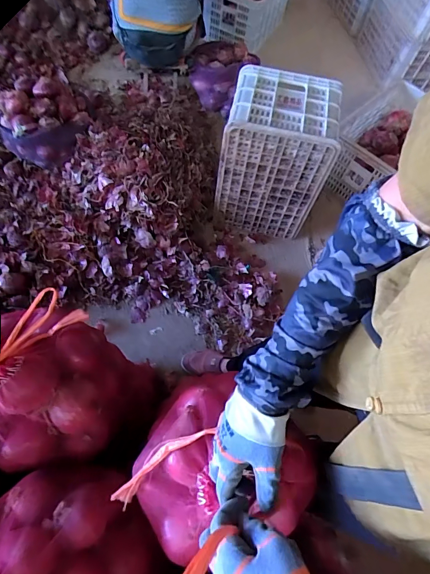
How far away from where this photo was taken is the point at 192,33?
1652 mm

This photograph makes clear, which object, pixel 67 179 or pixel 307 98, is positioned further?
pixel 67 179

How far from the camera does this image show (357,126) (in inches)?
60.80

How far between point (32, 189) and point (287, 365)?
1.497 metres

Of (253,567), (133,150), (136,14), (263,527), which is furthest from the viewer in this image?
(136,14)

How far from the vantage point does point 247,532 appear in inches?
13.63

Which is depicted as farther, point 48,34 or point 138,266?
point 48,34

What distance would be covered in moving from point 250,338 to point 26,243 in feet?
3.092

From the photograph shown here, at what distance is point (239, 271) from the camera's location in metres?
1.378

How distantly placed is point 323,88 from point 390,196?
1018 mm

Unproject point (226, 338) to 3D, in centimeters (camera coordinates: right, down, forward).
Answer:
(4.2, 18.5, 124.0)

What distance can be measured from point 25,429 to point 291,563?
43.0 cm

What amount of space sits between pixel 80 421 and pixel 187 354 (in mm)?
667

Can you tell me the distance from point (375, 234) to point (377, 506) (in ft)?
0.848

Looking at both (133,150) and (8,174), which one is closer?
(133,150)

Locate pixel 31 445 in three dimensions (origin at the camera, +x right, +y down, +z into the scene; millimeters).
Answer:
(-293, 252, 546)

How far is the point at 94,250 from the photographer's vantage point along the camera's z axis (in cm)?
134.3

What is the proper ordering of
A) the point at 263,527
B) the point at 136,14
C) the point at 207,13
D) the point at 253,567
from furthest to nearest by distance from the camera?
the point at 207,13, the point at 136,14, the point at 263,527, the point at 253,567

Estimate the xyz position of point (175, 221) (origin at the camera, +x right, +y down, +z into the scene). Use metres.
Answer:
(-0.152, -0.253, 1.299)

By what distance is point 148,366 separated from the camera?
1146 mm

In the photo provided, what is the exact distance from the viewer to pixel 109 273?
1.315 m

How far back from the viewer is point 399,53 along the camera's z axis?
5.750 ft

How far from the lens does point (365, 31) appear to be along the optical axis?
2033 mm
